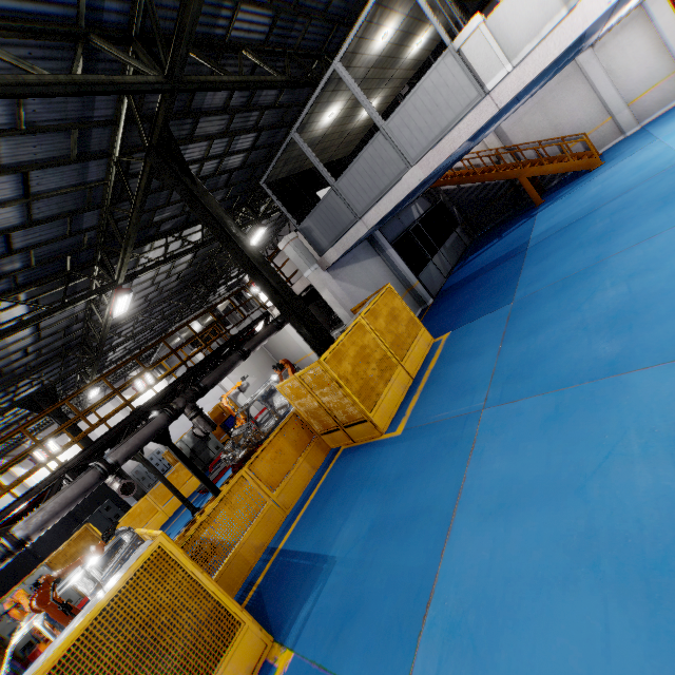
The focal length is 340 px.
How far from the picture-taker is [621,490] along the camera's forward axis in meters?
3.27

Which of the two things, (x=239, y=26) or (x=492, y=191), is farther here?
(x=492, y=191)

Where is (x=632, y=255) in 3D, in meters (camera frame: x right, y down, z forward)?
(5.70, -1.58, 6.52)

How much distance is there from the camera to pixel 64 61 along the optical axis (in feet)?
19.2

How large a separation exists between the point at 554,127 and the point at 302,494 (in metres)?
18.7

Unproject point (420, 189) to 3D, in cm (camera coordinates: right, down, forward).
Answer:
(288, -516, 1176)

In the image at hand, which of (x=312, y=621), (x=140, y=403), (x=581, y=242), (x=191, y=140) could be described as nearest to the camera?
(x=312, y=621)

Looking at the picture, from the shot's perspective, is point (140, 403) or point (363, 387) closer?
point (363, 387)

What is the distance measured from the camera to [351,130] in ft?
40.8

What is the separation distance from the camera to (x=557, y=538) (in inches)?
131

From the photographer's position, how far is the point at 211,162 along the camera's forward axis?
11758mm

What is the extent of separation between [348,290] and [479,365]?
233 inches

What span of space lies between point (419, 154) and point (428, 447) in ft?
21.8

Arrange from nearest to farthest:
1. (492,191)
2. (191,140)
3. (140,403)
(191,140), (492,191), (140,403)

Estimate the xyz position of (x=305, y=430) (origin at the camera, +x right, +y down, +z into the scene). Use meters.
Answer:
(-0.83, 2.42, 8.74)

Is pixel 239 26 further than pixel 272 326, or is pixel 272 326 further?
pixel 272 326

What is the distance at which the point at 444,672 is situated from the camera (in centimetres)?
305

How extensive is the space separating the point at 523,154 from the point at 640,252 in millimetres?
12586

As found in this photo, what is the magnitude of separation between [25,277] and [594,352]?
45.9ft

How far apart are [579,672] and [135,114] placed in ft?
34.6

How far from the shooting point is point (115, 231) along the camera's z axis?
32.8 feet

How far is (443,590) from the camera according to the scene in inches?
145

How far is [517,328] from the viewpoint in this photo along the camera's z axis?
24.0 feet
